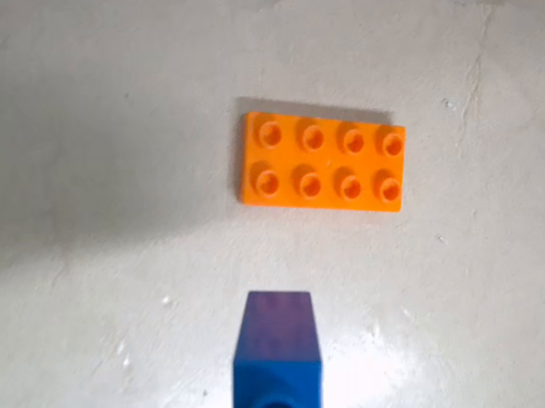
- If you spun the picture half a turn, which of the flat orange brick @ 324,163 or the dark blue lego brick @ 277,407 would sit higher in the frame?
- the dark blue lego brick
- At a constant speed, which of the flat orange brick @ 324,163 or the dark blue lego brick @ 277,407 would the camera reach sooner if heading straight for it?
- the dark blue lego brick
